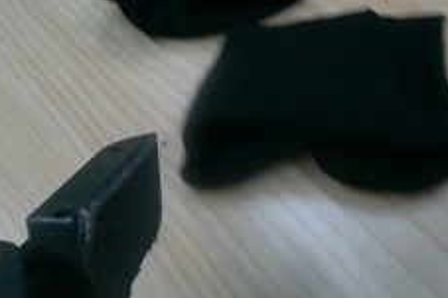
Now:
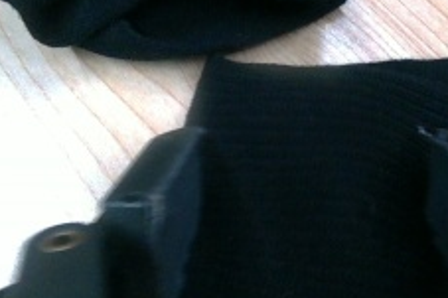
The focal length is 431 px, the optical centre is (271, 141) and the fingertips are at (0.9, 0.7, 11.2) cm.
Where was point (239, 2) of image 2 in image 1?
out of view
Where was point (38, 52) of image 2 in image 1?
[131, 43]
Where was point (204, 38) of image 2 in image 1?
[230, 17]
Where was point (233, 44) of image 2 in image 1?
[246, 18]
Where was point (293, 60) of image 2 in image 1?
[281, 23]
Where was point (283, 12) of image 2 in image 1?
out of view
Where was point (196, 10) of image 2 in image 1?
[222, 3]
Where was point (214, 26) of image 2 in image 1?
[233, 11]
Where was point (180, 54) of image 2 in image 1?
[216, 28]
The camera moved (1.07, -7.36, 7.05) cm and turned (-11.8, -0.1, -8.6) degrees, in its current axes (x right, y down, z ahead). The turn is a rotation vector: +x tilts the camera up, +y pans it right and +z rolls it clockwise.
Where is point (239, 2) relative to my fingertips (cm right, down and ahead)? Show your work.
Same point in image 1: out of view, so can't triangulate
Estimated depth ≈ 12.0 cm
Right of the camera = (x − centre x) × depth / focal length = (239 − 271) × 12.0 / 431 = -0.9 cm
Down from the camera = (y − centre y) × depth / focal length = (2 − 141) × 12.0 / 431 = -3.9 cm
Offset = (right, down, depth) − fingertips = (-0.9, -3.9, 12.0) − (0.9, 0.7, 11.2) = (-1.8, -4.6, 0.8) cm
Is that point where the fingertips would close? no
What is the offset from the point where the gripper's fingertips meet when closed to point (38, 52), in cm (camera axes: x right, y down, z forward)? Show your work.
Same point in image 1: (131, 43)
Lens distortion: small
With the camera's turn undone = (131, 43) rotated by (11.8, 0.1, 8.6) degrees = (145, -78)
Parallax in y = -78 − 52 = -130 px
Pixels from centre = -78 − 141 = -219 px
Depth = (focal length × move down − pixels from centre × move ahead) / parallax = (431 × (-7.36) − (-219) × 7.05) / (-130) = (-3172.16 − (-1543.95)) / (-130) = -1628.21 / (-130) = 12.5 cm
Right of the camera = (x − centre x) × depth / focal length = (38 − 271) × 12.5 / 431 = -6.8 cm
Down from the camera = (y − centre y) × depth / focal length = (52 − 141) × 12.5 / 431 = -2.6 cm
Offset = (right, down, depth) − fingertips = (-6.8, -2.6, 12.5) − (0.9, 0.7, 11.2) = (-7.7, -3.3, 1.3) cm
Is that point where the fingertips would close? no
